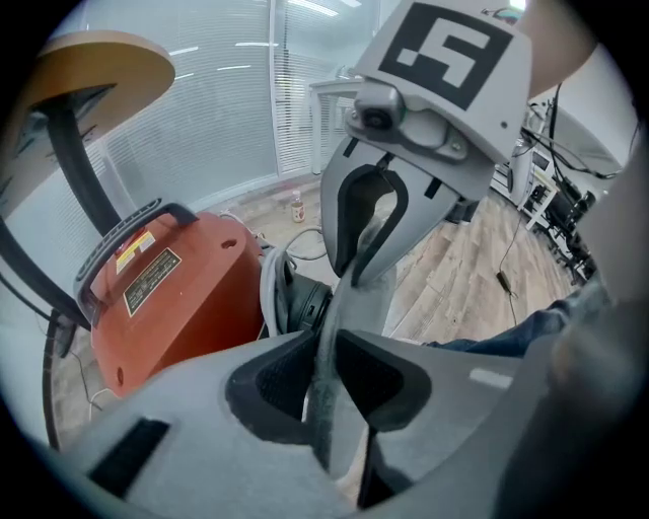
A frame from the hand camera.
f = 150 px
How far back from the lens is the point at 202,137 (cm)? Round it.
Roughly 64 centimeters.
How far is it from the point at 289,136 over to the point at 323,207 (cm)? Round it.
It's about 128 centimeters.
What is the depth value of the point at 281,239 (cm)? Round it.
It's 74 centimeters away.
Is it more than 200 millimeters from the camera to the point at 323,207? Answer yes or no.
No
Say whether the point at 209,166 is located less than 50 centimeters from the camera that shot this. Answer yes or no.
No
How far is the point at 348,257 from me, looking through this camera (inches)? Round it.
That's 5 inches.
